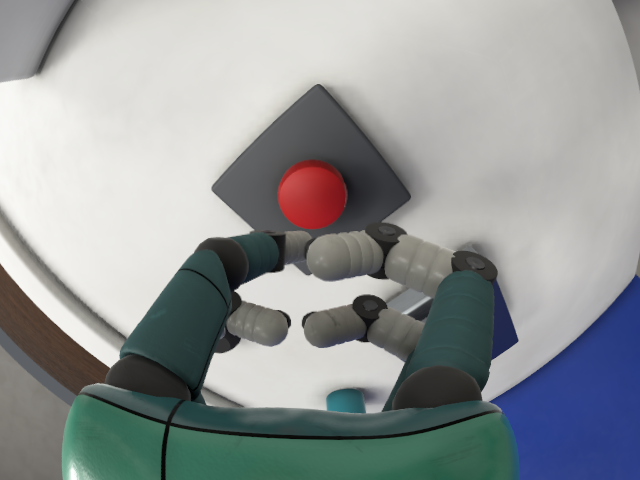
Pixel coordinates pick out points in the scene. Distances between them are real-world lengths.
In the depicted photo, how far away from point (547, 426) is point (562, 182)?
56.0cm

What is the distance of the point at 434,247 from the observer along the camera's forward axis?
0.085m

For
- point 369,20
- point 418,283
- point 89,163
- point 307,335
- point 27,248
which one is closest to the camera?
point 418,283

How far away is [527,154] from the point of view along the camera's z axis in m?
0.207

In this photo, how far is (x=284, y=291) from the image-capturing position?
27.6 centimetres

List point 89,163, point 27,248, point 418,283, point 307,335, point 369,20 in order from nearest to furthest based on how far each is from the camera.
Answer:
point 418,283 → point 307,335 → point 369,20 → point 89,163 → point 27,248

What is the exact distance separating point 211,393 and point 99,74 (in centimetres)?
48.2

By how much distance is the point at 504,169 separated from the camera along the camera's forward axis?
21.6cm

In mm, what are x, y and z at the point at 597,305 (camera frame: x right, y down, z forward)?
(646, 152, 362)

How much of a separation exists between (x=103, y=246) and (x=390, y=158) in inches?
12.76

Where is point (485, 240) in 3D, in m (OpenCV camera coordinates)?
(0.183, 0.001, 0.256)

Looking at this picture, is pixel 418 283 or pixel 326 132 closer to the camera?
pixel 418 283

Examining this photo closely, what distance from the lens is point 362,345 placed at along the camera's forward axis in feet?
1.074

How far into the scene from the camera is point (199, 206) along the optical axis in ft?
0.739

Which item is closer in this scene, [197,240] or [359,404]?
[197,240]

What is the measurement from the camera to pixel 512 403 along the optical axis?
1.475ft

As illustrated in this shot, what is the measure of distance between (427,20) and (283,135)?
15.6 centimetres

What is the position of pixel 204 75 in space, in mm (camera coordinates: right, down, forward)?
(-92, -131, 170)

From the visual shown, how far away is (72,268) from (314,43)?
0.398 m

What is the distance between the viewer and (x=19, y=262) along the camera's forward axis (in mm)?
212

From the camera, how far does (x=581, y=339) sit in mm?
402

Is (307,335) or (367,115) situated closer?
(307,335)

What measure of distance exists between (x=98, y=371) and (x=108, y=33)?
3.184 meters
